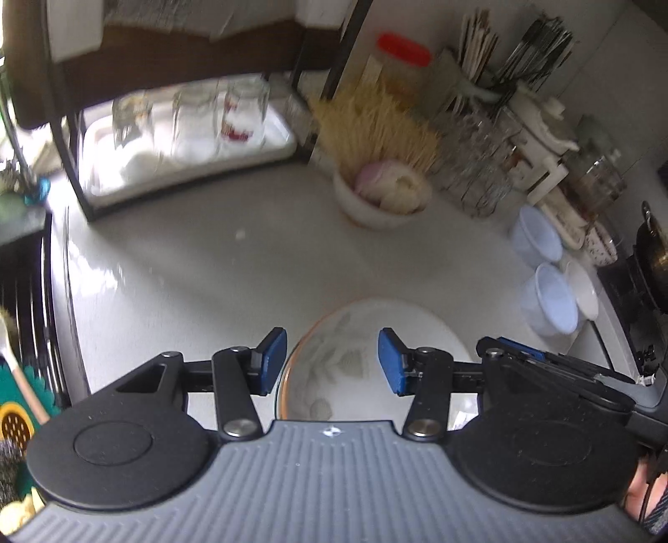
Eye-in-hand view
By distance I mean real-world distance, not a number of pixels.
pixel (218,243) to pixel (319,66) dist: 266 mm
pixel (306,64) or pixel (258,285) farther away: Pixel (306,64)
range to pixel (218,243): 303 mm
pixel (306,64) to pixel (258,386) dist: 387 mm
